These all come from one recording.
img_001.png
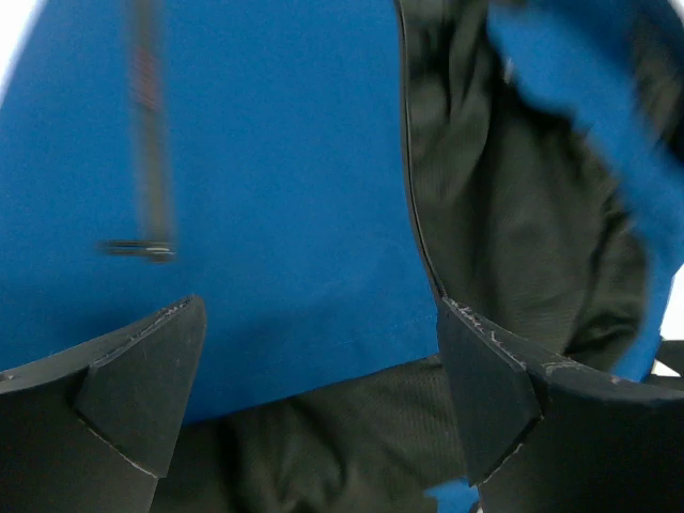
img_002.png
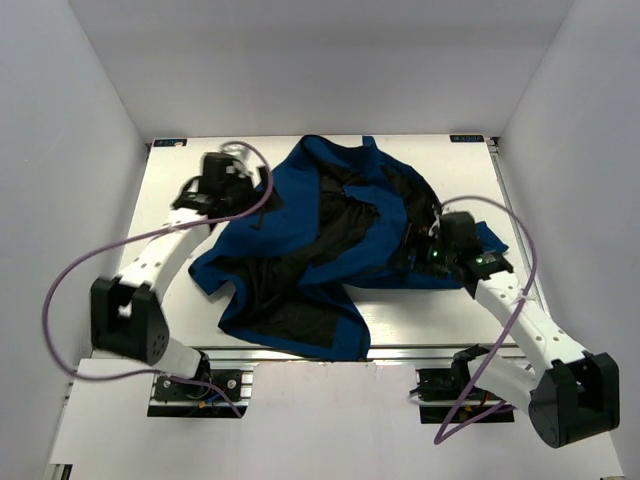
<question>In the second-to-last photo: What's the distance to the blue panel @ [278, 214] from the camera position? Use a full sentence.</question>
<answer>The estimated depth of the blue panel @ [278, 214] from the camera is 25.3 cm.</answer>
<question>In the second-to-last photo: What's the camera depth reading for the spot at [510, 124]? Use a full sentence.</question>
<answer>The camera is separated from the spot at [510, 124] by 31.9 cm.</answer>
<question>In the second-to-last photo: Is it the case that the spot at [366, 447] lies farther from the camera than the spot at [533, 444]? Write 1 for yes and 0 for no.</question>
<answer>1</answer>
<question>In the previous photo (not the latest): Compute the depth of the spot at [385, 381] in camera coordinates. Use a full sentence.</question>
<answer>The estimated depth of the spot at [385, 381] from the camera is 26.5 cm.</answer>
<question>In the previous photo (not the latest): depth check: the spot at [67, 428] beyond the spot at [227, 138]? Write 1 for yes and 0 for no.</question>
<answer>0</answer>
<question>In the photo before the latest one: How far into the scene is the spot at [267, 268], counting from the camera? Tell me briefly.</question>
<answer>The spot at [267, 268] sits 25.0 cm from the camera.</answer>
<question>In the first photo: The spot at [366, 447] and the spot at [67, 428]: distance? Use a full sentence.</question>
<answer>The actual distance between the spot at [366, 447] and the spot at [67, 428] is close to 21.5 cm.</answer>
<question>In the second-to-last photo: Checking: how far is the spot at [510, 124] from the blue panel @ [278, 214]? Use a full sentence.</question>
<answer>Taking depth into account, the spot at [510, 124] and the blue panel @ [278, 214] are 19.6 cm apart.</answer>
